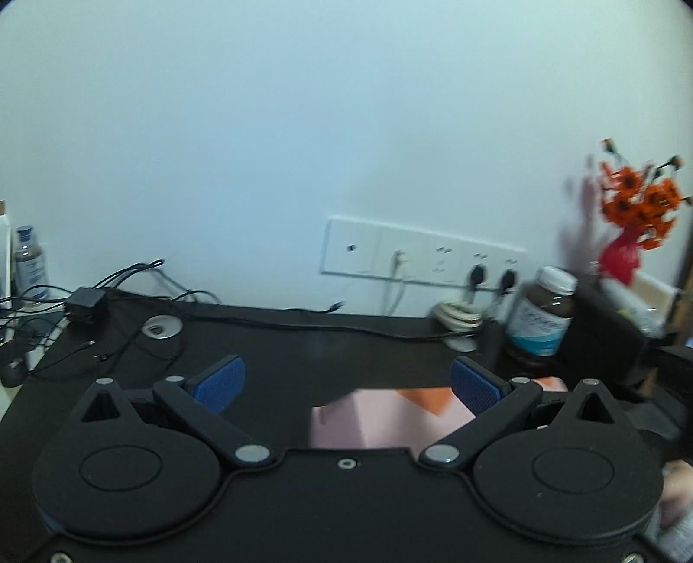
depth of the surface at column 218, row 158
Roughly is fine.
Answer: ~44 cm
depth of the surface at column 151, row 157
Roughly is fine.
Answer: ~41 cm
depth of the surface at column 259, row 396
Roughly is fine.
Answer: ~35 cm
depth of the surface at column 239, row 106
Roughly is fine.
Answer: ~42 cm
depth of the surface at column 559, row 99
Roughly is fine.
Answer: ~50 cm
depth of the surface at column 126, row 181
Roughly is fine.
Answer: ~42 cm
